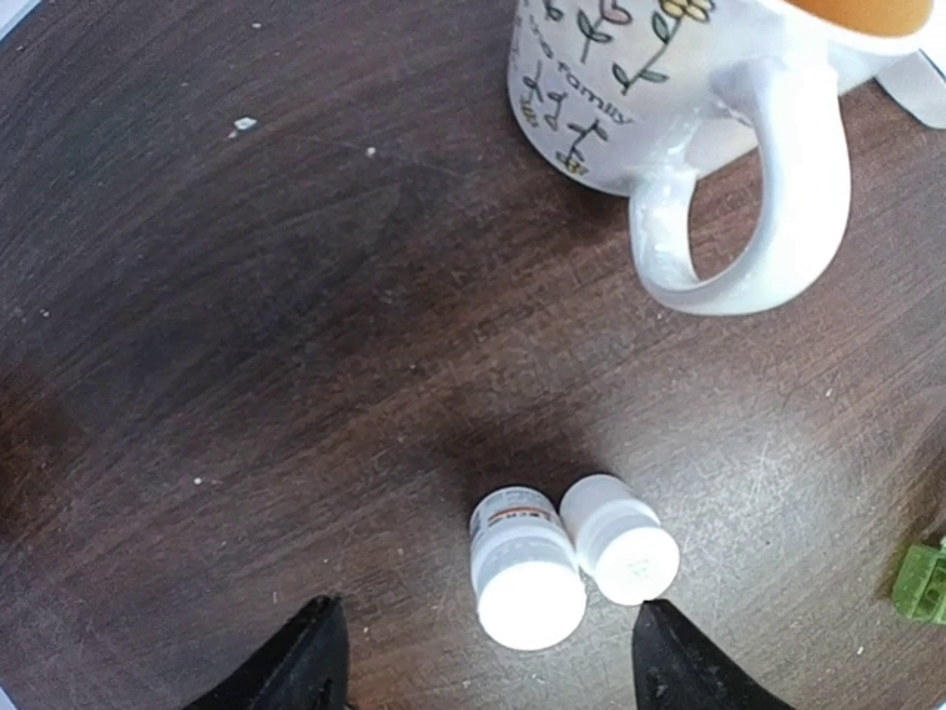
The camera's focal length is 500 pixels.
What movement along the gripper's own three axes takes its tips to the flowered mug at 639,95?
a: left by 1.3 inches, down by 4.0 inches, forward by 1.9 inches
b: right by 1.3 inches, up by 4.0 inches, forward by 1.9 inches
c: left by 1.3 inches, up by 4.0 inches, forward by 1.9 inches
d: right by 1.3 inches, down by 4.0 inches, forward by 1.9 inches
b
Estimate how far from the lens the small white bottle at 526,577 is.
a: 21.2 inches
b: 10.1 inches
c: 2.3 inches
d: 4.8 inches
d
hand lined up w/ the small white bottle at 526,577 to within 1 inch?
a: Yes
b: No
a
